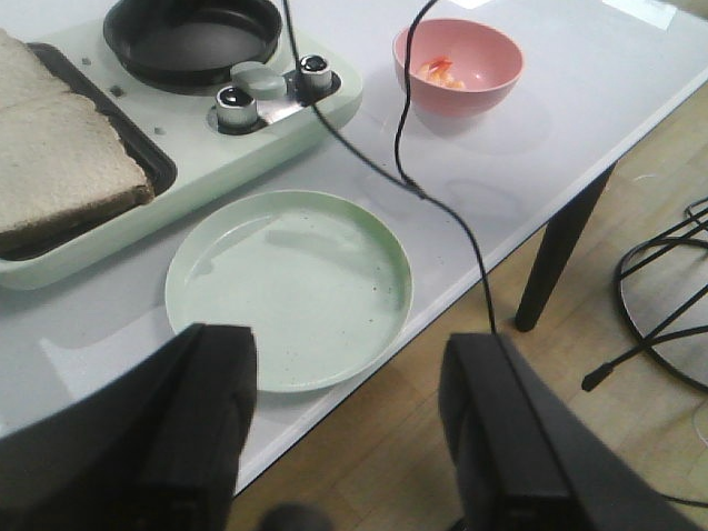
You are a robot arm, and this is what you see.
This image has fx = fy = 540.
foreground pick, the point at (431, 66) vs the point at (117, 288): The point at (117, 288)
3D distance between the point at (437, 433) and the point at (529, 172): 787 mm
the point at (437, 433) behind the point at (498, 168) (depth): 645 mm
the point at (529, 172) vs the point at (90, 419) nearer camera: The point at (90, 419)
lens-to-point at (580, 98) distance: 611 mm
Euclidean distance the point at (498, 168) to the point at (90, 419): 505 mm
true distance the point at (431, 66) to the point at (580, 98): 173 mm
